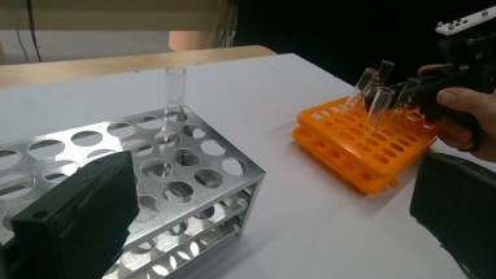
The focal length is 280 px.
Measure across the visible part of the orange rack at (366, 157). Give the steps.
Physical span ≈ 12.4 cm
Opposite edges: (325, 104), (408, 165)
Span in the image = sqrt((408 - 325)^2 + (165 - 104)^2) = 103 px
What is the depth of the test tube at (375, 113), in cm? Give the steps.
Physical span ≈ 4.9 cm
Opposite edges: (367, 131), (387, 87)
Span in the image = sqrt((387 - 367)^2 + (131 - 87)^2) = 48 px
Depth = focal length * physical span / span in the image = 280 * 4.9 / 48 = 28.6 cm
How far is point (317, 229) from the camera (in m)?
0.270
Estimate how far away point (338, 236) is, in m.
0.268
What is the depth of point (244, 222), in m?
0.231
